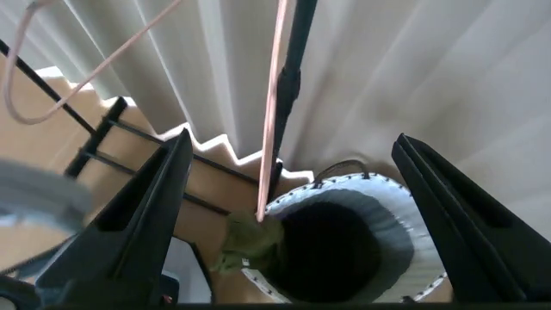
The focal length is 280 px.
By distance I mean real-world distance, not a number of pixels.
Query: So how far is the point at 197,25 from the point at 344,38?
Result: Approx. 0.323 m
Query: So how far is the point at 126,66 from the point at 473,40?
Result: Approx. 0.874 m
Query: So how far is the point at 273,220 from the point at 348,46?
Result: Approx. 0.432 m
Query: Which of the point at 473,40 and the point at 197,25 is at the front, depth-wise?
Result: The point at 473,40
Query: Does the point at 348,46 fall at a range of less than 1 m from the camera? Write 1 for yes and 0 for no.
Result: 1
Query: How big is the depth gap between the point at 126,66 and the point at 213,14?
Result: Approx. 0.295 m
